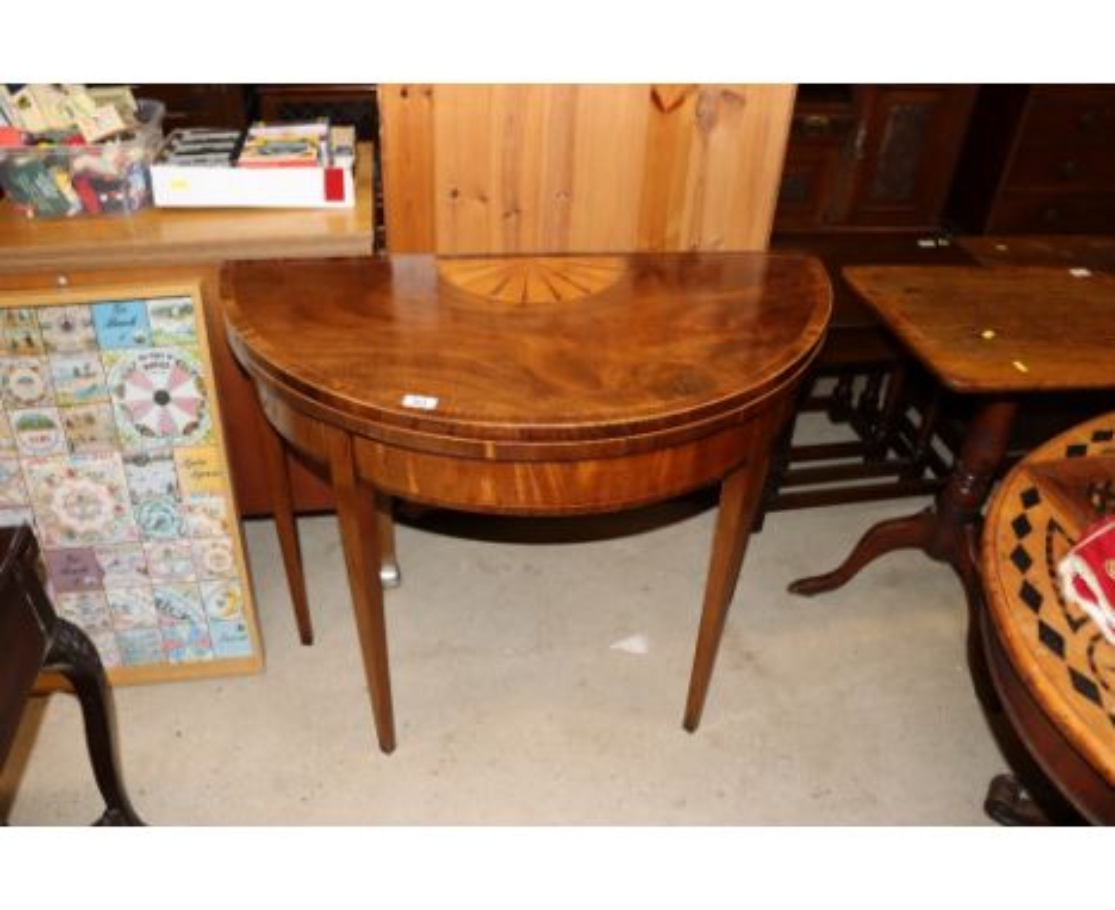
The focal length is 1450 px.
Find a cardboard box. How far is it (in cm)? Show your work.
Pixel: (253, 187)
Opposite edges: (153, 184), (353, 189)
Size in the image = sqrt((353 - 153)^2 + (189 - 184)^2) = 200 px
Real size: about 35.9 cm
Distance = focal length * real size / size in the image = 1450 * 35.9 / 200 = 260.3 cm
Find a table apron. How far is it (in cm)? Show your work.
Pixel: (539, 470)
Opposite edges: (287, 441), (763, 465)
Size in the image = sqrt((763 - 287)^2 + (465 - 441)^2) = 477 px
Real size: about 71.7 cm
Distance = focal length * real size / size in the image = 1450 * 71.7 / 477 = 218.0 cm
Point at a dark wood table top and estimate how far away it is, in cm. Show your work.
Pixel: (532, 339)
Opposite edges: (232, 339), (823, 334)
Size in the image = sqrt((823 - 232)^2 + (339 - 334)^2) = 591 px
Real size: about 93.2 cm
Distance = focal length * real size / size in the image = 1450 * 93.2 / 591 = 228.7 cm
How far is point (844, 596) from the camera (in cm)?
315.3
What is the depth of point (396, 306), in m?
2.37
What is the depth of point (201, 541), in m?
2.69
